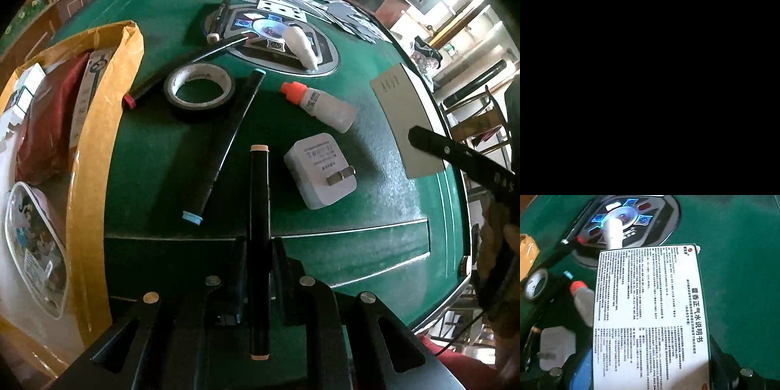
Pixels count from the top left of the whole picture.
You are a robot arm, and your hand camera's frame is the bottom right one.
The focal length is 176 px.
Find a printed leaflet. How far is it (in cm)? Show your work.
Location: (650, 323)
Edge pixels: (593, 324), (706, 322)
Span in pixels = √((706 - 593)² + (324 - 322)²) = 113 px
Physical span ≈ 6.8 cm
Distance from the camera = focal length × physical span / span in pixels = 176 × 6.8 / 113 = 10.6 cm
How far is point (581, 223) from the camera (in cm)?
28.6
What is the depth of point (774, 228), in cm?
20.2
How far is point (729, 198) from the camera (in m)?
0.246
